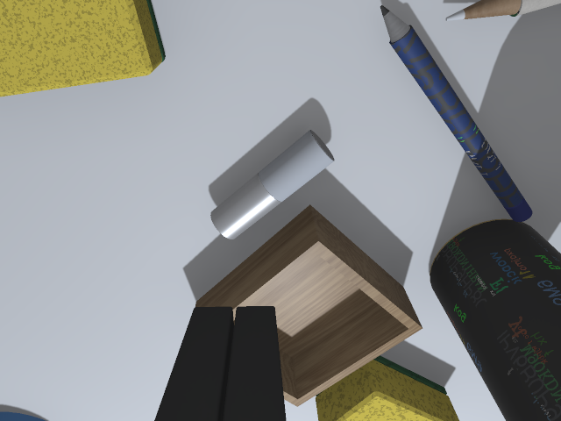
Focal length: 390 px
Question: What distance separates the tray at [319, 303] from the camera?
Answer: about 242 millimeters

Question: What distance separates the pen at [454, 114] from the camera?
Answer: about 176 millimeters

Question: What distance separates the can at [507, 312] from the camera?
Answer: about 171 millimeters

Question: What distance separates the sponge at [75, 43] from the camera?
Answer: about 137 millimeters

Question: What distance separates the surface at [292, 84] from the camera?
Answer: about 175 millimeters

Question: What distance separates the surface at [237, 153] from the camera?
Answer: about 191 millimeters

Question: Can you tell if the surface at [159, 353] is closer to the camera than the surface at [37, 126]? Yes or no?
Answer: no

Question: Depth reading at the battery at [272, 185]?
Answer: about 181 millimeters

